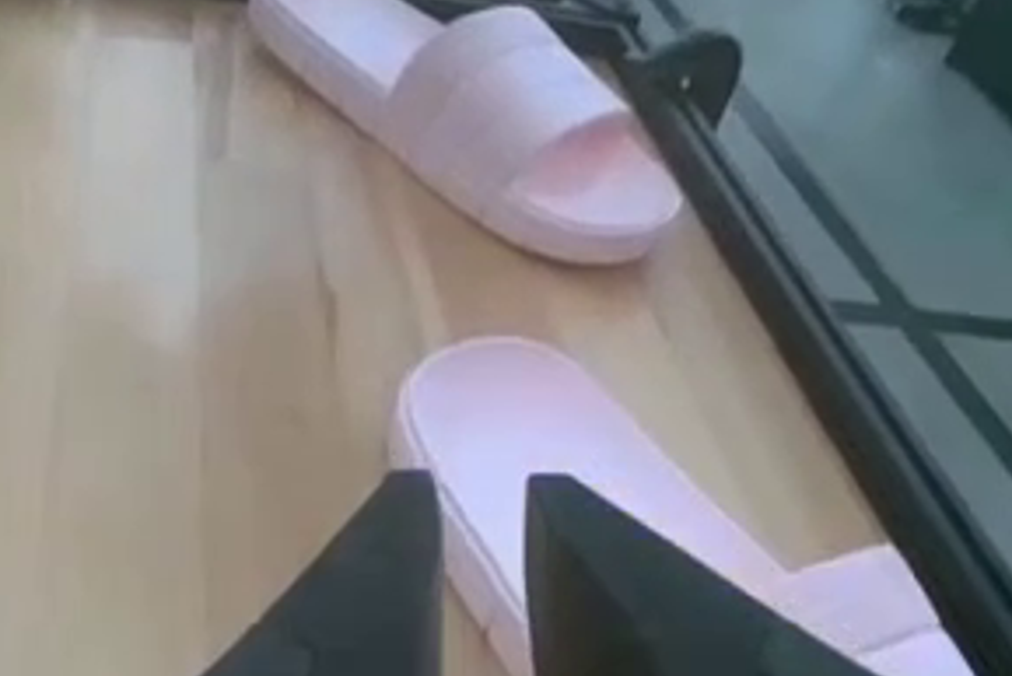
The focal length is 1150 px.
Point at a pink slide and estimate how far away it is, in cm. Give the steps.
Position in the image: (474, 96)
Edge pixels: (407, 167), (532, 16)
Size in the image = sqrt((532 - 407)**2 + (167 - 16)**2) = 196 px
Actual size ~ 8.9 cm
Depth = focal length * actual size / size in the image = 1150 * 8.9 / 196 = 52.2 cm
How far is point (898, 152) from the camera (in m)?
2.936
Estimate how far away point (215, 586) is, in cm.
32.5
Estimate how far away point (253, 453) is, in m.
0.369
